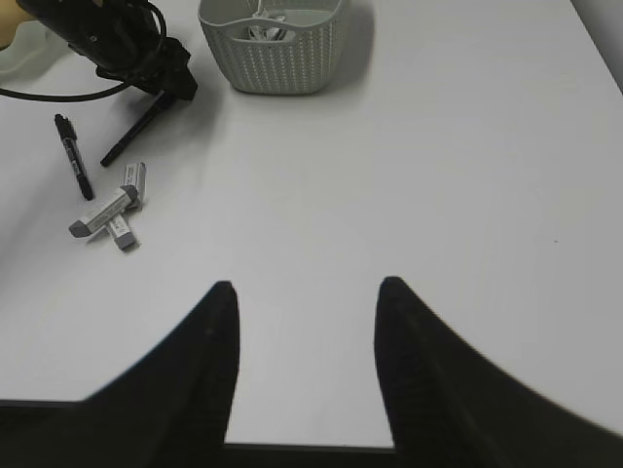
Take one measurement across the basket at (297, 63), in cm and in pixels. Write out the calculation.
Actual span: about 13.8 cm
Edge pixels: (210, 47), (343, 47)
Apparent span = 343 - 210 = 133 px
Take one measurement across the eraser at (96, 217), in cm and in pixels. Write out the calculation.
Actual span: about 6.6 cm
Edge pixels: (74, 235), (135, 187)
Apparent span = sqrt((135 - 74)^2 + (235 - 187)^2) = 78 px
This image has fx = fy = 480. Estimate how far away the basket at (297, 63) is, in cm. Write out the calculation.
Distance = focal length * actual span / apparent span = 480 * 13.8 / 133 = 49.8 cm
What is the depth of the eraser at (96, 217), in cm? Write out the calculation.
Distance = focal length * actual span / apparent span = 480 * 6.6 / 78 = 40.6 cm
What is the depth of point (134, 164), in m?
0.47
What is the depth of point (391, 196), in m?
0.44
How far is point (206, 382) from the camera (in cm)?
8.8
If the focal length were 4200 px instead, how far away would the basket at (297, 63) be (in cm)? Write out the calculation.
Distance = focal length * actual span / apparent span = 4200 * 13.8 / 133 = 435.8 cm
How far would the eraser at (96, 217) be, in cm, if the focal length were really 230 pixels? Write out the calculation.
Distance = focal length * actual span / apparent span = 230 * 6.6 / 78 = 19.5 cm
